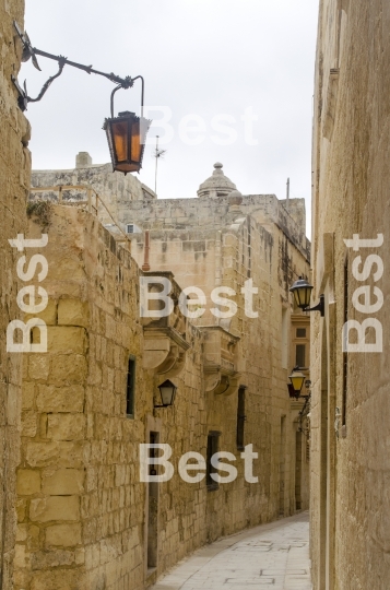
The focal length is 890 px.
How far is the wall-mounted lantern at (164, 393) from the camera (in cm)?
1081.2
